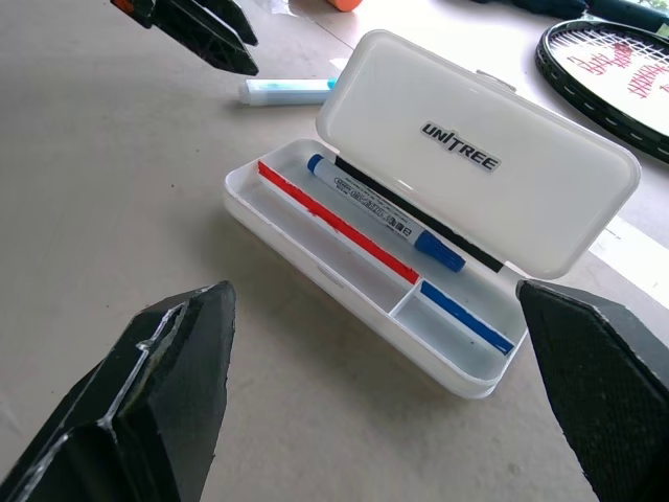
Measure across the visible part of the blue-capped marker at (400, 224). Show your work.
True size ≈ 13.0 cm
Endpoints: (309, 159), (462, 268)
Size in the image = √((462 − 309)² + (268 − 159)²) = 188 px
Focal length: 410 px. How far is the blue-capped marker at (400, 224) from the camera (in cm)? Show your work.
Depth = focal length × true size ÷ size in the image = 410 × 13.0 ÷ 188 = 28.4 cm
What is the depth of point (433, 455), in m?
0.185
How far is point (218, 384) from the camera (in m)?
0.084
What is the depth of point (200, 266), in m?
0.232
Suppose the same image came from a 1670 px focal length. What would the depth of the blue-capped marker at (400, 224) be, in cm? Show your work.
Depth = focal length × true size ÷ size in the image = 1670 × 13.0 ÷ 188 = 115.5 cm
